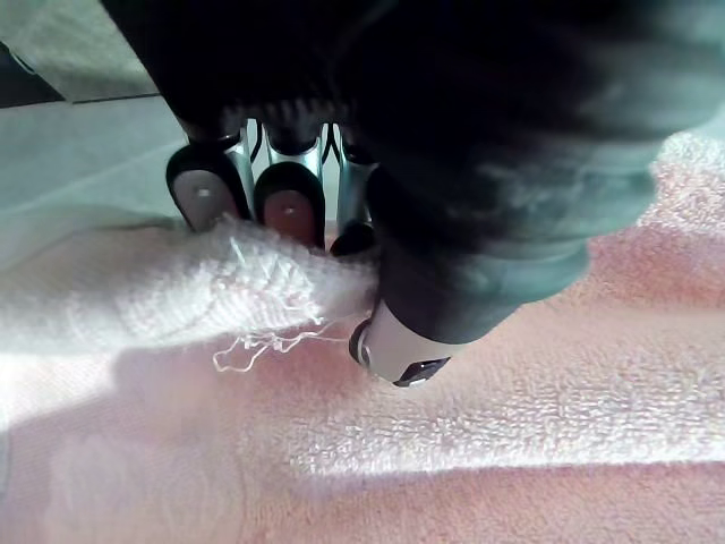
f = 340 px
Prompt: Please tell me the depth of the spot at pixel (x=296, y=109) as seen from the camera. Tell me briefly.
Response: Maybe 75 mm.

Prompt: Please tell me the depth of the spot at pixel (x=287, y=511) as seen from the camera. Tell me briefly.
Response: Maybe 105 mm.

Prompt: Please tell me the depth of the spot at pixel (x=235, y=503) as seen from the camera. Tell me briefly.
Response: Maybe 109 mm.

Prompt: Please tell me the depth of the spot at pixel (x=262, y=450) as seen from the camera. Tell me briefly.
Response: Maybe 112 mm.

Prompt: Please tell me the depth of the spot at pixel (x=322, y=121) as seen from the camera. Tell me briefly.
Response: Maybe 81 mm.

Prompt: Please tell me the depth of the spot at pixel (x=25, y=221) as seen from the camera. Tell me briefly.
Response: Maybe 146 mm.

